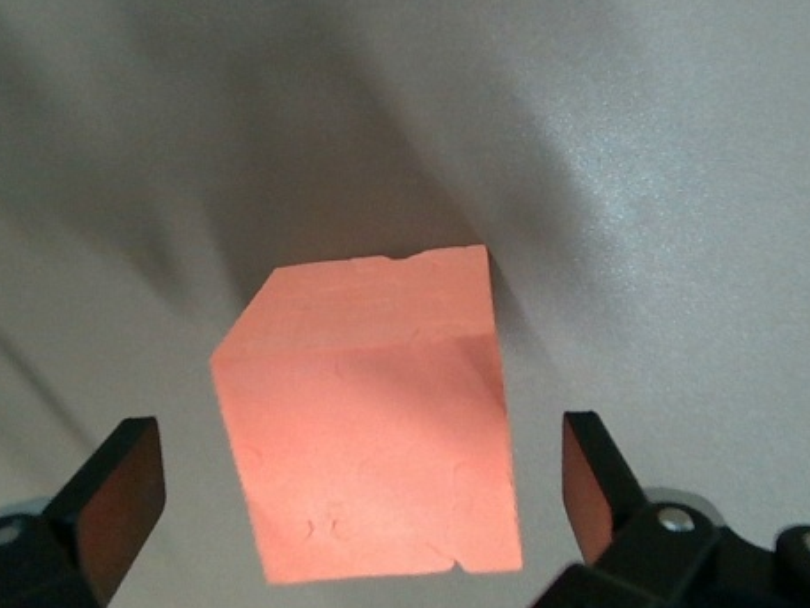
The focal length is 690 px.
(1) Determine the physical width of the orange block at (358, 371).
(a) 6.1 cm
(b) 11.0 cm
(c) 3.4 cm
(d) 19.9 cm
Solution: a
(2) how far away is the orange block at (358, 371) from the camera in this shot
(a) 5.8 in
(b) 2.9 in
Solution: a
